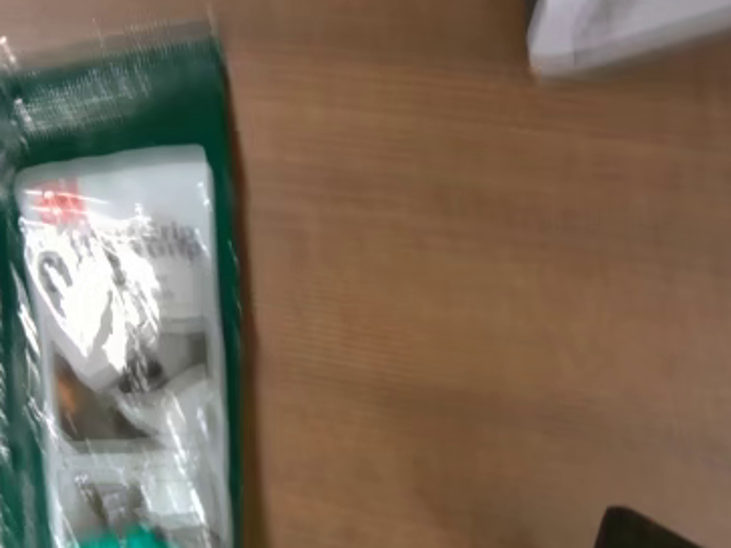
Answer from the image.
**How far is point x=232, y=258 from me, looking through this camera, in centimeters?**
Around 20.3 centimeters

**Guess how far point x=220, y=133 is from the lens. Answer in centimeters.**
Around 20.1 centimeters

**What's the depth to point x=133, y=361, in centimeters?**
Around 19.2 centimeters

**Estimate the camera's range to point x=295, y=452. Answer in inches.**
Around 8.2 inches

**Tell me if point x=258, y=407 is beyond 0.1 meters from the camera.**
Yes

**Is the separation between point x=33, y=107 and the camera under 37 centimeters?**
Yes

